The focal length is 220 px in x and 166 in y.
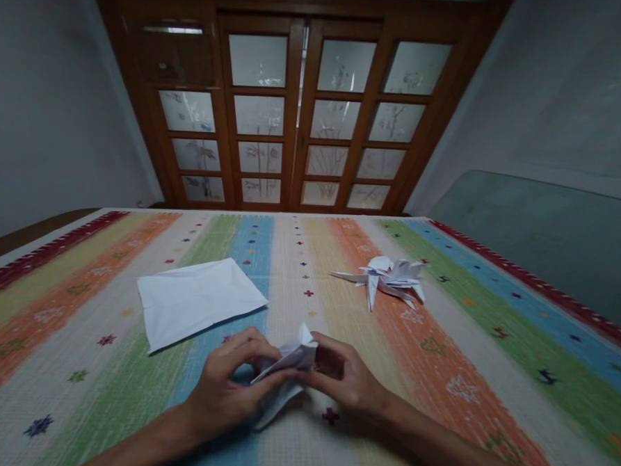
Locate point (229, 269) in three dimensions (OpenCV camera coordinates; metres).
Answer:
(-0.195, 0.116, 0.503)

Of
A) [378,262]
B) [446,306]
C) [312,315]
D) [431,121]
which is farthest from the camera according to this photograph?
[431,121]

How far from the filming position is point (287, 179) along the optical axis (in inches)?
87.75

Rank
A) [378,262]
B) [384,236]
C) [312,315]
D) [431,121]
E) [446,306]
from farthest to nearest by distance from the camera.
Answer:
1. [431,121]
2. [384,236]
3. [378,262]
4. [446,306]
5. [312,315]

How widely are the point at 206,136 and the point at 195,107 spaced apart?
27.8 centimetres

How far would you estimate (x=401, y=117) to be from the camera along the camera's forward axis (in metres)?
1.894

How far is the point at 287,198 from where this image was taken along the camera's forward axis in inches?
95.01

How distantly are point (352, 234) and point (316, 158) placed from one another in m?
1.644

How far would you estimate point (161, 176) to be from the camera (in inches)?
79.69

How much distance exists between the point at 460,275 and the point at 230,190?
2.191 metres

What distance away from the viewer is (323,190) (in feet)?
7.889

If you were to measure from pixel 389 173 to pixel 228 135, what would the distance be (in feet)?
5.322

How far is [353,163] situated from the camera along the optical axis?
86.34 inches

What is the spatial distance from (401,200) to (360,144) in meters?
0.907

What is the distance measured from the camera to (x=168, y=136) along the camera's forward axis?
5.873 ft

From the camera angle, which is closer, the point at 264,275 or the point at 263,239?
the point at 264,275

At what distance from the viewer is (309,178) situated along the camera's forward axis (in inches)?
88.95

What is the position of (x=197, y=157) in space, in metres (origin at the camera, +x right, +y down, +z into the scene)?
(-1.071, -0.947, 1.941)

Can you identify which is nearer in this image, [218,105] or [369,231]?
[369,231]

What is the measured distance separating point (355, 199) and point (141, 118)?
2.230 metres

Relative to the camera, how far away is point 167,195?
2.161 metres

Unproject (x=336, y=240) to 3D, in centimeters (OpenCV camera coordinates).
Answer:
(8.0, 3.4, 71.3)

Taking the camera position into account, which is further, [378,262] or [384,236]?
[384,236]
